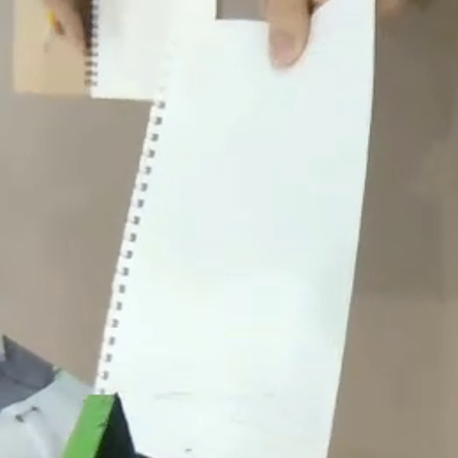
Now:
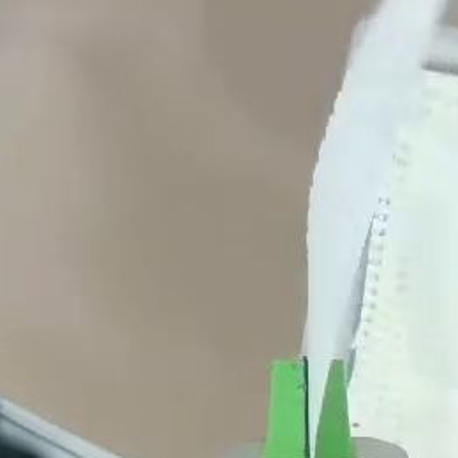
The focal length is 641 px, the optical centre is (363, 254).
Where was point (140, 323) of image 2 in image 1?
out of view
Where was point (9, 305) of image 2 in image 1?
[372, 440]
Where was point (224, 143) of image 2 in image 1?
out of view
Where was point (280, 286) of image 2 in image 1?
out of view
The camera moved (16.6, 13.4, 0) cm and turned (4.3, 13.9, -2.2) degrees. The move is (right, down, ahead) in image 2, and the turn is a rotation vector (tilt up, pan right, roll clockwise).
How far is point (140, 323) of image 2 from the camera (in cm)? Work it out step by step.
Match in image 1: out of view, so can't triangulate
Depth: about 41.5 cm
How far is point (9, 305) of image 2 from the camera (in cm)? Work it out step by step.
Match in image 1: (372, 440)
Lens distortion: too large to triangulate
Depth: about 44.8 cm
